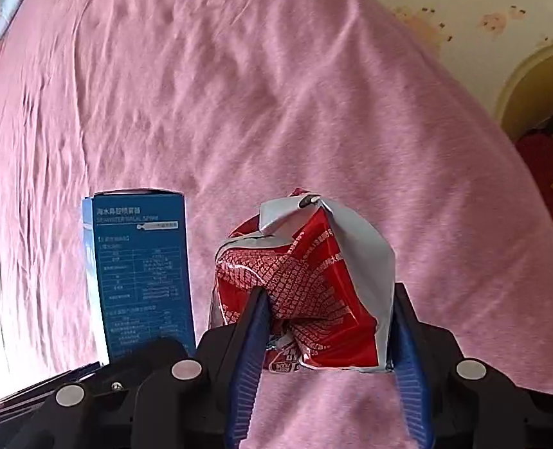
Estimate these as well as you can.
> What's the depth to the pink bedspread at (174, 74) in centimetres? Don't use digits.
thirty-nine centimetres
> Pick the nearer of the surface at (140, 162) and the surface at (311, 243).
the surface at (311, 243)
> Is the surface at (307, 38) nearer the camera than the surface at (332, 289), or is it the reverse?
the surface at (332, 289)
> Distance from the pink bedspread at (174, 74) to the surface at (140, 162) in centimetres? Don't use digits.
ten centimetres
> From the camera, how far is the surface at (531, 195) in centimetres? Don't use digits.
twenty-one centimetres
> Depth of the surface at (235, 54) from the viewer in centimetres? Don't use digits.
thirty-four centimetres
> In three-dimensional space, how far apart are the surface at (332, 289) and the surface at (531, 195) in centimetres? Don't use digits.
nineteen centimetres
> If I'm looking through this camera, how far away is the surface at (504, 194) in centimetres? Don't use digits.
twenty-one centimetres
